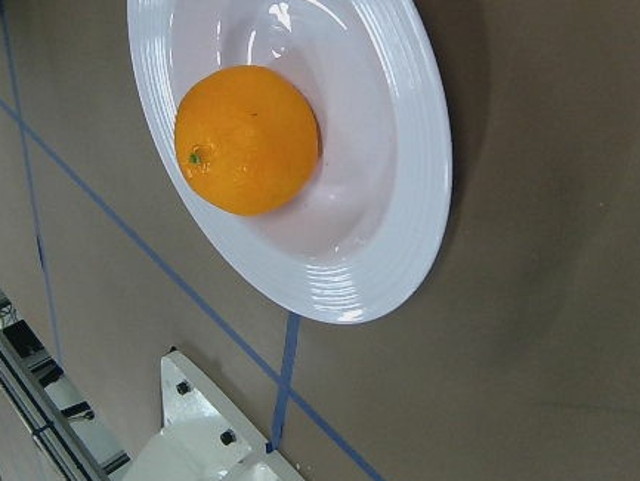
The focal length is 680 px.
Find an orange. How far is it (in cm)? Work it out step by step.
Location: (247, 126)
Edge pixels: (193, 87), (297, 192)
Size in pixels = √((297 − 193)² + (192 − 87)²) = 148 px
Physical size ≈ 7.1 cm
Distance from the camera = focal length × physical size ÷ size in pixels = 680 × 7.1 ÷ 148 = 32.6 cm
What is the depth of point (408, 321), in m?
0.35
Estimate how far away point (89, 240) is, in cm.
66.2
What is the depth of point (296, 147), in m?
0.32
